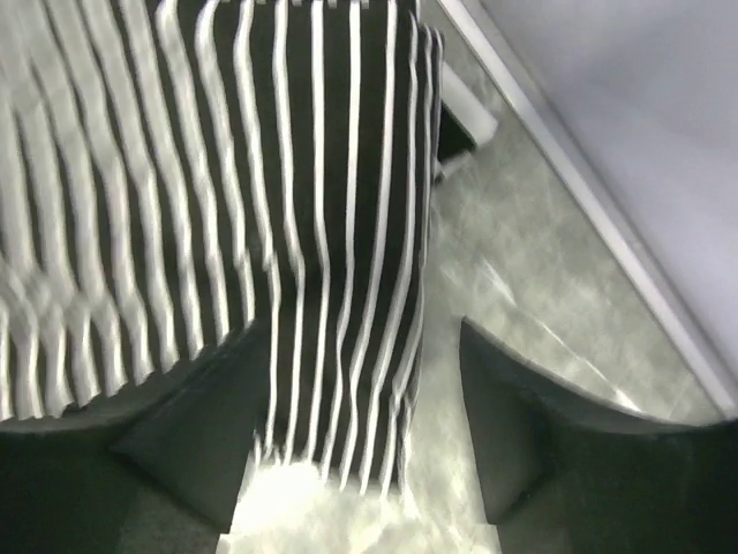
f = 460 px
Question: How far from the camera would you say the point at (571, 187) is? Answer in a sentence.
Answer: By my estimate, the point at (571, 187) is 9.6 inches from the camera.

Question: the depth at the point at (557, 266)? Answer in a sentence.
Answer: The point at (557, 266) appears at a camera distance of 9.8 inches.

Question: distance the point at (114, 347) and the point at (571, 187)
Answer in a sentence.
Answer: The distance from the point at (114, 347) to the point at (571, 187) is 10.6 inches.

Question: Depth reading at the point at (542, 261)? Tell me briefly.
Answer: The point at (542, 261) is at a depth of 9.8 inches.

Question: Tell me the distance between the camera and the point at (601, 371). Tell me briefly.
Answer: The depth of the point at (601, 371) is 10.2 inches.

